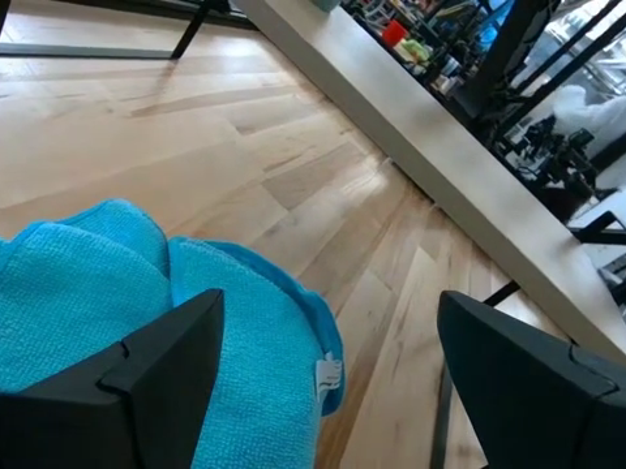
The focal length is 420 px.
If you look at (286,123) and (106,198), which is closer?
(106,198)

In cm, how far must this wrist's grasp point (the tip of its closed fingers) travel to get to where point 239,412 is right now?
9.5

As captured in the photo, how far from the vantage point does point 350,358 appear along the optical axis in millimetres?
315

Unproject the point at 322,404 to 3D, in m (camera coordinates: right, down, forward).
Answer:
(0.005, 0.094, 0.233)

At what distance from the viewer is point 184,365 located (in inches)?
3.02

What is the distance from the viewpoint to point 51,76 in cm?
30.6

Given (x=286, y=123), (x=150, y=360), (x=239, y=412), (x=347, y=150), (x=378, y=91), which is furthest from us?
(x=347, y=150)

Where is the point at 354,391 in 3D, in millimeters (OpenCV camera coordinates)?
(28, 109, 293)

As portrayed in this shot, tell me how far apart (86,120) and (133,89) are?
0.264 feet

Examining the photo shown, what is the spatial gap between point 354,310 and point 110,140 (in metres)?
0.233

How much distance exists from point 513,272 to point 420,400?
171mm

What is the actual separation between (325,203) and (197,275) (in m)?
0.263

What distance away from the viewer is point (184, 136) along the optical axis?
14.53 inches

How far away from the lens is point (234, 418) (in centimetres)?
17.5

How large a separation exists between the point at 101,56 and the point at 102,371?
382 mm

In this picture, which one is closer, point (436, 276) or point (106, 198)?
point (106, 198)

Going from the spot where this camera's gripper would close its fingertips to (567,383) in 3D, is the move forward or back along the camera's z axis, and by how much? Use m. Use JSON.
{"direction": "back", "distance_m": 0.046}

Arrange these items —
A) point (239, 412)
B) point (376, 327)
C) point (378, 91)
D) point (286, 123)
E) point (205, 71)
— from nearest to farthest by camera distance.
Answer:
1. point (239, 412)
2. point (378, 91)
3. point (376, 327)
4. point (205, 71)
5. point (286, 123)

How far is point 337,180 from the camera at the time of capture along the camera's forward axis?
525mm

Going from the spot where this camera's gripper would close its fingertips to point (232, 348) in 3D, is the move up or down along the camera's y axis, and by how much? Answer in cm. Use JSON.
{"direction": "down", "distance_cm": 3.2}

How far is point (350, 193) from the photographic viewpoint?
52.5cm

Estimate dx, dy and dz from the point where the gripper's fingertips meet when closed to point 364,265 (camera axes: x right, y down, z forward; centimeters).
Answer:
(4.4, 1.1, 31.7)

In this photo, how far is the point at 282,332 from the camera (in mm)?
209

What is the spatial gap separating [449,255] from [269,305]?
1.461 feet

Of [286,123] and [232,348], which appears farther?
[286,123]

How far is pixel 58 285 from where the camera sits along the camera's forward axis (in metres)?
0.183

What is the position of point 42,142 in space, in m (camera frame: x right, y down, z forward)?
(-0.170, -0.058, 0.258)
